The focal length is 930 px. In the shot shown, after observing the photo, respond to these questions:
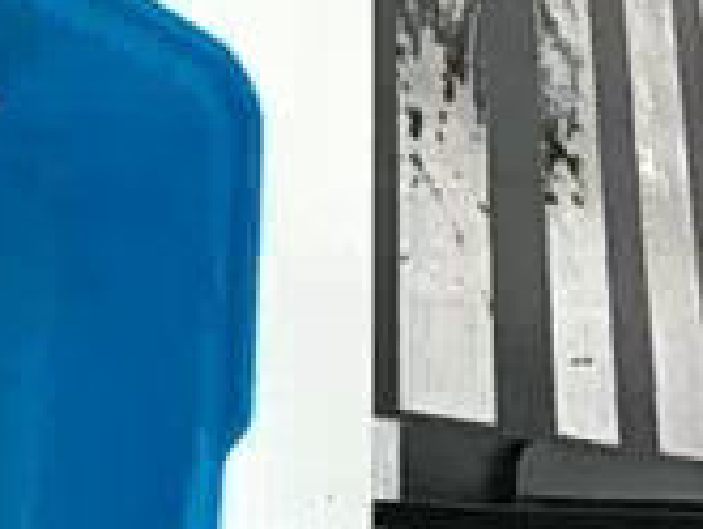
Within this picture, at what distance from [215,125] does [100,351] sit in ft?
0.265

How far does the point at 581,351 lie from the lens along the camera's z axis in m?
2.693

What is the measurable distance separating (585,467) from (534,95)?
101.3 cm

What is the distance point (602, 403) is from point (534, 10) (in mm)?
1133

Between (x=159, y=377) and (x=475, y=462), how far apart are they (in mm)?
1930

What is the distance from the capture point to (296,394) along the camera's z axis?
1.360ft

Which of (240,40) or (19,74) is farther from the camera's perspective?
(240,40)

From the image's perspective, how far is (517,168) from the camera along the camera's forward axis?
2.524 metres

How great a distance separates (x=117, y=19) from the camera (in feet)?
0.847

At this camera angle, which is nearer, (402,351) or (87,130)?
(87,130)

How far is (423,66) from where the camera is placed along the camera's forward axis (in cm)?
217.9

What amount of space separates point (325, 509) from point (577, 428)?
2.285 meters

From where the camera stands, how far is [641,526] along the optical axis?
4.630ft

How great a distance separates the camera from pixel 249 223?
28.7cm

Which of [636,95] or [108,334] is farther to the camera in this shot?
[636,95]

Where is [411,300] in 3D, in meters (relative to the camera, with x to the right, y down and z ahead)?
(0.114, 0.074, 1.997)

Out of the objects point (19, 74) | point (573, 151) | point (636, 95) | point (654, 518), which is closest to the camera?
point (19, 74)

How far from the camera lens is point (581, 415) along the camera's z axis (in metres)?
2.634

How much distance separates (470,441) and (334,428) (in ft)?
5.700

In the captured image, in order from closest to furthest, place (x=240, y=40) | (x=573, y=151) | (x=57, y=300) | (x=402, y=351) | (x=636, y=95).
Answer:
(x=57, y=300) < (x=240, y=40) < (x=402, y=351) < (x=573, y=151) < (x=636, y=95)

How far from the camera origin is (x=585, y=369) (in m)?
2.713

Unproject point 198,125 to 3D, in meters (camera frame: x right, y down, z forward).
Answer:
(-0.049, -0.044, 0.289)

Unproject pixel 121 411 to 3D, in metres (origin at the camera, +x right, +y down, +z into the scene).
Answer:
(-0.071, 0.045, 0.279)
